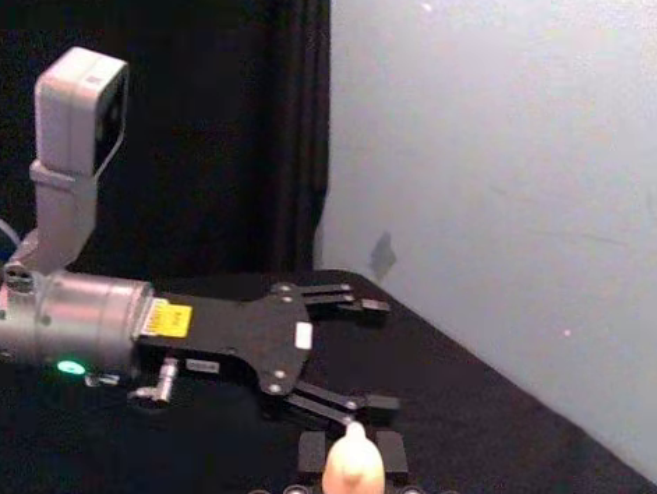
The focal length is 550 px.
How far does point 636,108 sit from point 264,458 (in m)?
0.393

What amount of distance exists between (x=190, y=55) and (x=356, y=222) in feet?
1.214

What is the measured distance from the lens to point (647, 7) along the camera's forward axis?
0.417 m

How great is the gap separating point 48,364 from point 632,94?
1.483 ft

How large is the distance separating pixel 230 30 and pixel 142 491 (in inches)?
28.83

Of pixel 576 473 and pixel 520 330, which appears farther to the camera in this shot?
pixel 520 330

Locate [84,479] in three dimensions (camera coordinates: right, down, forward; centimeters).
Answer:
(-16.9, 16.1, 37.0)

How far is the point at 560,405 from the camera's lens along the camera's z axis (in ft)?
1.664

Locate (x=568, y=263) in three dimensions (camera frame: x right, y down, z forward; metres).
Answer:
(0.216, 0.015, 0.494)

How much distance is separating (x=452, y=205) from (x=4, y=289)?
1.575 feet

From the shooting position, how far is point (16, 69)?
785 millimetres

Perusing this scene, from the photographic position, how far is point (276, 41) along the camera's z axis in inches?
36.00

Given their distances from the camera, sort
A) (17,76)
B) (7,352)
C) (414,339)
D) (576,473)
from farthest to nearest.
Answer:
1. (17,76)
2. (414,339)
3. (576,473)
4. (7,352)

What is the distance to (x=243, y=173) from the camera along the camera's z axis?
3.145ft

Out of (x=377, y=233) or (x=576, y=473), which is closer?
(x=576, y=473)

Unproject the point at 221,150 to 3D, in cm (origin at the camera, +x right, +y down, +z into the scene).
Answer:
(-18.1, -16.3, 93.3)

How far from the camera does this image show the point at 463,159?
0.620m

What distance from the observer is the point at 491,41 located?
572 mm

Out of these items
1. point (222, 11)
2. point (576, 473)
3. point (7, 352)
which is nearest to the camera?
point (7, 352)

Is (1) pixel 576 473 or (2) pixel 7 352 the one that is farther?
(1) pixel 576 473

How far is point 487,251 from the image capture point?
59.3 cm

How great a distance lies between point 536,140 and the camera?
52.3 centimetres

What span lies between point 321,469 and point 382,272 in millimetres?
671
